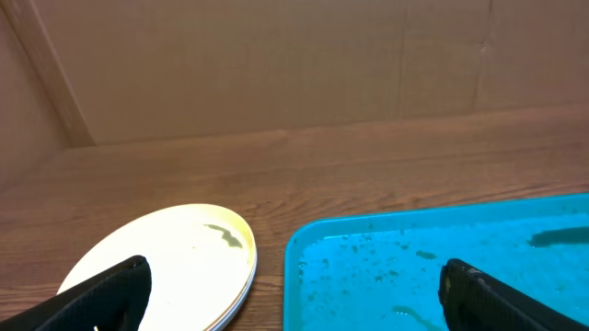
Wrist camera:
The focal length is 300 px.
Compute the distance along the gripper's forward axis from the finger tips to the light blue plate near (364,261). Something like 15.7 centimetres.
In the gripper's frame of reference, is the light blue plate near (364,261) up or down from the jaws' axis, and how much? Move 14.6 centimetres down.
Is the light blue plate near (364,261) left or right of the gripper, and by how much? Looks like 7.0 centimetres right.
